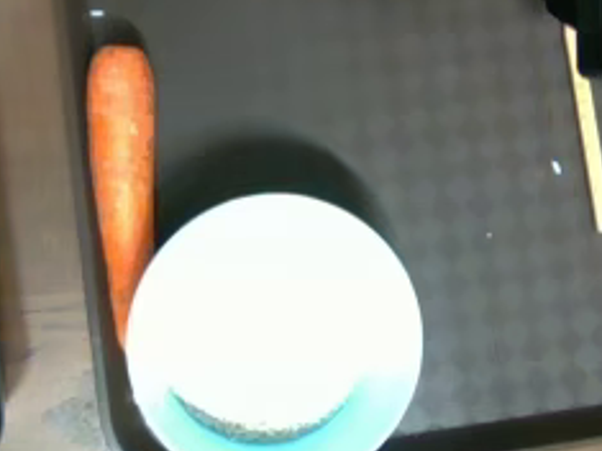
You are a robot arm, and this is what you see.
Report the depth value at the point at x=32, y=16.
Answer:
Approximately 367 mm.
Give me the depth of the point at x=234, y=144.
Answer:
Approximately 382 mm.
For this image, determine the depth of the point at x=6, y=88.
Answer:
Approximately 367 mm.
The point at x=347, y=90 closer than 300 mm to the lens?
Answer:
No.
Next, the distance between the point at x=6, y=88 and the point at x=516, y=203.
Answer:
Approximately 243 mm.
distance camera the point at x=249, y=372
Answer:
Approximately 373 mm.
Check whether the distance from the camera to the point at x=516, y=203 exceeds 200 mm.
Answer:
Yes.
